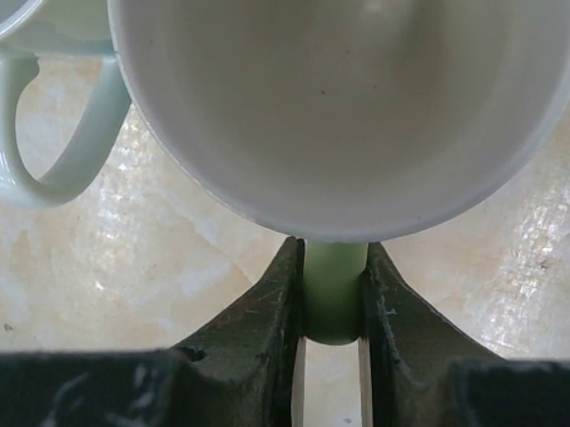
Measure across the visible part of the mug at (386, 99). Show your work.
Physical size ≈ 7.3 cm
Endpoints: (133, 99), (566, 99)
Size in pixels = 566 - 133 = 433 px
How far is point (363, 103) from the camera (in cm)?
12.6
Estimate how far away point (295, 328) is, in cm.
8.4
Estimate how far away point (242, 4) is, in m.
0.115
